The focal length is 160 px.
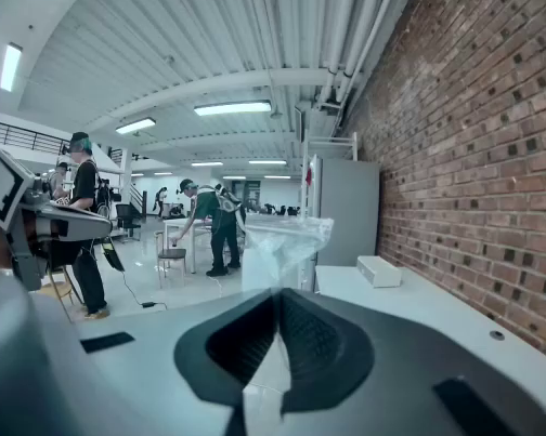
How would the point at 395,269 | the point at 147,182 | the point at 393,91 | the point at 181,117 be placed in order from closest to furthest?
the point at 395,269 < the point at 393,91 < the point at 181,117 < the point at 147,182

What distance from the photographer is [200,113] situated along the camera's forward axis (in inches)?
86.17

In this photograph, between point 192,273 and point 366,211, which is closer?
point 366,211

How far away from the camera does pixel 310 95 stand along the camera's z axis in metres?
2.23

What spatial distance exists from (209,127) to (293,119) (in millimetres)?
1948

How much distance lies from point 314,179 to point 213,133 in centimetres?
362.3

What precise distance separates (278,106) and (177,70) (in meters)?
1.78

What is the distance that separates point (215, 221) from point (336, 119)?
245.0 centimetres

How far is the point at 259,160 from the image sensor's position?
3824mm

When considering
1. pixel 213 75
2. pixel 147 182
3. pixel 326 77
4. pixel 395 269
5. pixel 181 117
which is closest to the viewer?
pixel 395 269

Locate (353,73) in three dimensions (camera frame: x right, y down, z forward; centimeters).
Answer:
(81.5, -148.4, 119.0)

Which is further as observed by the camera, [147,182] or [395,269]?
[147,182]

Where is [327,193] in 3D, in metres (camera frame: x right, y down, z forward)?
(0.425, -0.192, 1.210)

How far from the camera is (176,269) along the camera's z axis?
239.3cm

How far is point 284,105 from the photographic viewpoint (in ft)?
8.38

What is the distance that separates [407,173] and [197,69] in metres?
2.81

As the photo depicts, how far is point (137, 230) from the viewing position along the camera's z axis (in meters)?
4.03

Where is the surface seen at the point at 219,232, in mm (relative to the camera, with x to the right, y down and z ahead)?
(-766, 205, 2276)

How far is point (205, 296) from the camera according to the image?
177.0 cm

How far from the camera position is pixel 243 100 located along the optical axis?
241.2 centimetres

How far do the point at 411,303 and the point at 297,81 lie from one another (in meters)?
2.46

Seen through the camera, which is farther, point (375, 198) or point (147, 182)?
point (147, 182)

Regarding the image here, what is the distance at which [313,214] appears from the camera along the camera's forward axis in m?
1.23
